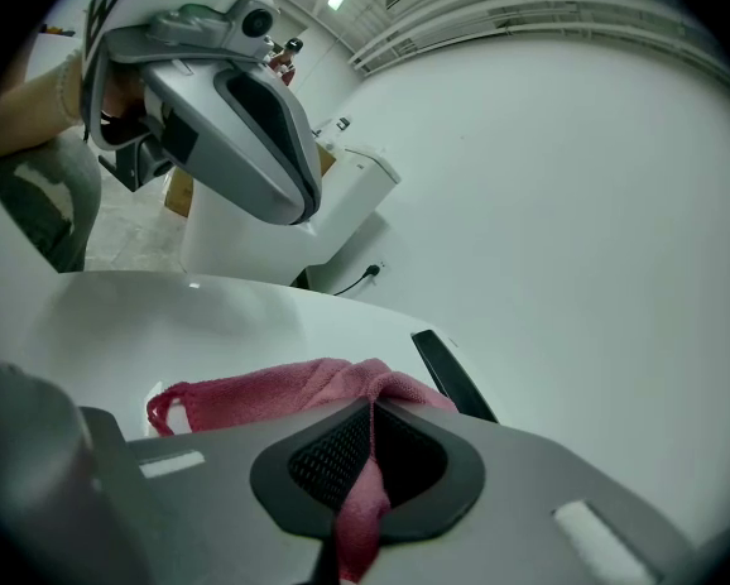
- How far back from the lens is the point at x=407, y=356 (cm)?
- 20.5 centimeters
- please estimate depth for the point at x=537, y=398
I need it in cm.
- 26.0 centimeters
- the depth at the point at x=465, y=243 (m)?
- 0.486 meters
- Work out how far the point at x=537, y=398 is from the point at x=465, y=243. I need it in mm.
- 416 millimeters
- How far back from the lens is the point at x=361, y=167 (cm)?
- 56.0 centimeters
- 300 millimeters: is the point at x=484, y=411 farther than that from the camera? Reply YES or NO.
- NO
